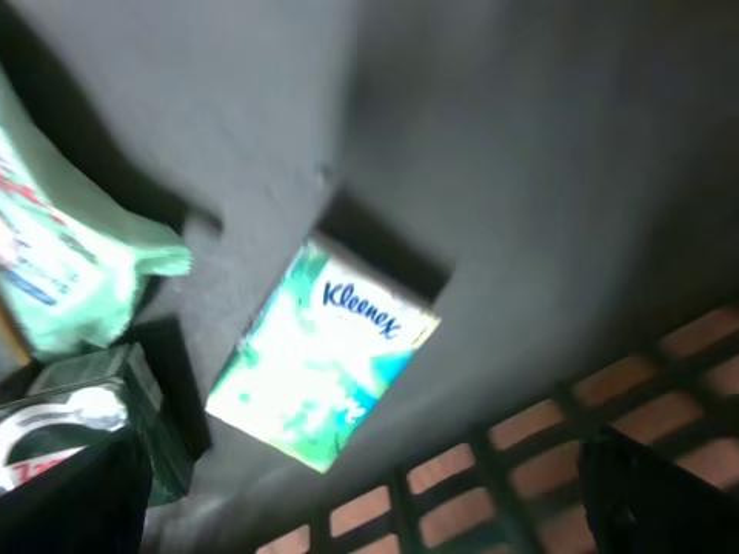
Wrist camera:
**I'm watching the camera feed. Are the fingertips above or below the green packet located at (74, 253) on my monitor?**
below

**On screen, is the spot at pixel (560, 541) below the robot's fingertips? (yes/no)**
yes

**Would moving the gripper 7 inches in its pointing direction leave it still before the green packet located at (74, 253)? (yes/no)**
no

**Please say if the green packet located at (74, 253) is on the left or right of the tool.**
left

